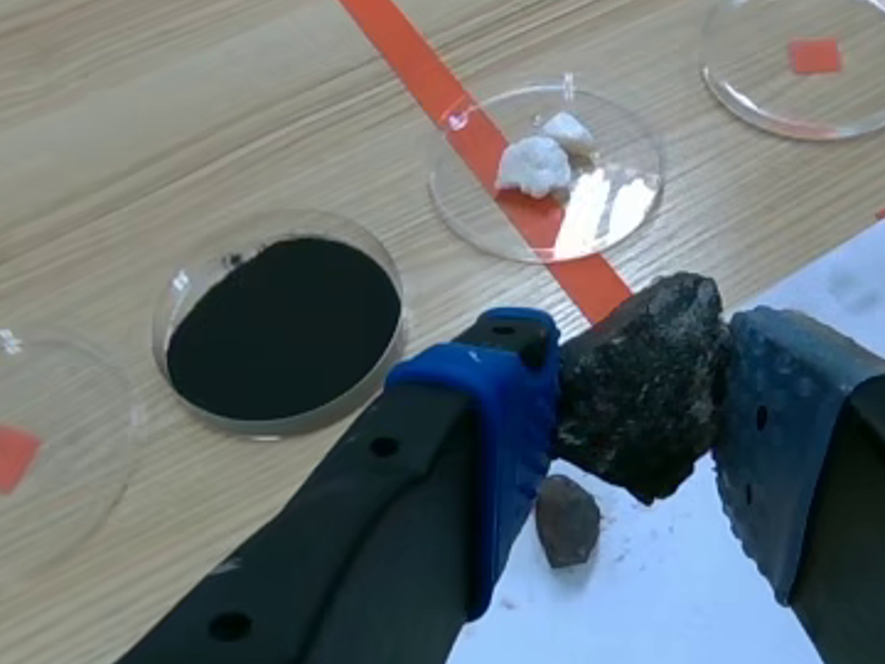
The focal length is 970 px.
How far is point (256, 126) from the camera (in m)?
0.388
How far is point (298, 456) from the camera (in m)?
0.310
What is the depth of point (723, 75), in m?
0.392
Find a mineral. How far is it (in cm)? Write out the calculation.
Pixel: (650, 372)
Edge pixels: (561, 379), (723, 392)
Size in pixels = sqrt((723 - 561)^2 + (392 - 379)^2) = 163 px
Real size ≈ 2.4 cm
Depth = focal length * real size / size in pixels = 970 * 2.4 / 163 = 14.3 cm
